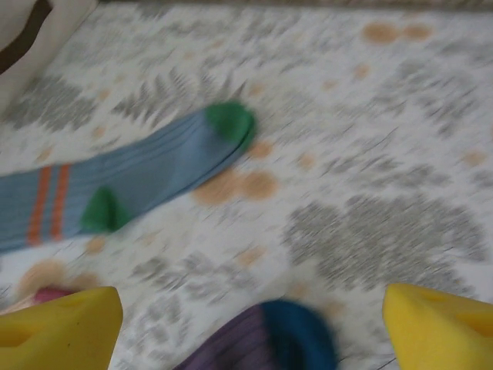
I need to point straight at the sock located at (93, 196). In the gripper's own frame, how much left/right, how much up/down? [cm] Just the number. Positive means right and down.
-14.1, 5.3
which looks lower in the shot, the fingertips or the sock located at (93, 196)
the fingertips
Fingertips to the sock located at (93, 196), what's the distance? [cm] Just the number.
23.0
